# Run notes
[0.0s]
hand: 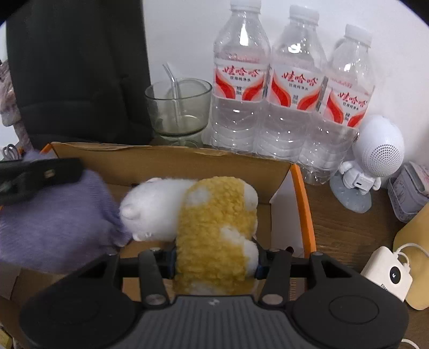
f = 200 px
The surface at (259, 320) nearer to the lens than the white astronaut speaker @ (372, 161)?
yes
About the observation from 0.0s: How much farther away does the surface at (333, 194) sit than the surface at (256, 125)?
3.4 cm
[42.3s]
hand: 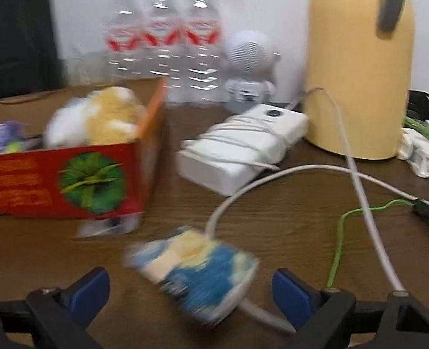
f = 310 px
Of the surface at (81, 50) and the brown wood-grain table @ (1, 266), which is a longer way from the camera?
the surface at (81, 50)
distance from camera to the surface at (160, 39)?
44.8 cm
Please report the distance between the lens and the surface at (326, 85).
33.5 cm
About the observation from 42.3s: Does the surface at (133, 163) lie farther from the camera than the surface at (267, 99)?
no
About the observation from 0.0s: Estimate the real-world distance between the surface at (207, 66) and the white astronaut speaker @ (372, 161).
24.5 cm
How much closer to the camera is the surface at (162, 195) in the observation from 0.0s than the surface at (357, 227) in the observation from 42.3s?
10.3 cm
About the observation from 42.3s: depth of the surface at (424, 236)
23.0 cm
